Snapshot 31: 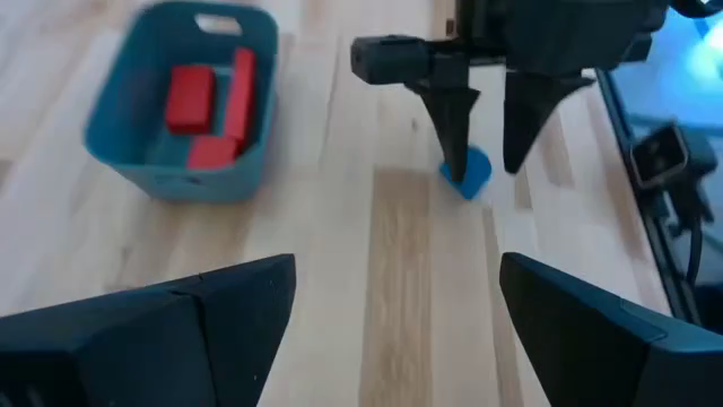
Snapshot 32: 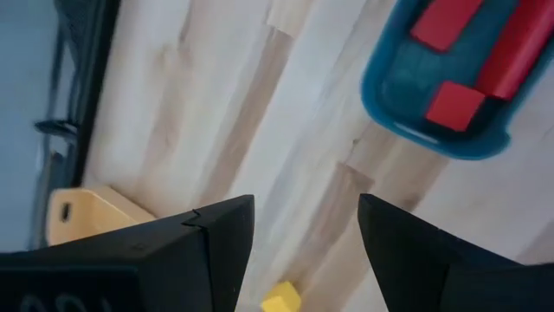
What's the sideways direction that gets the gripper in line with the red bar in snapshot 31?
left
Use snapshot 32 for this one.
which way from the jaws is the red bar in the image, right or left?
right
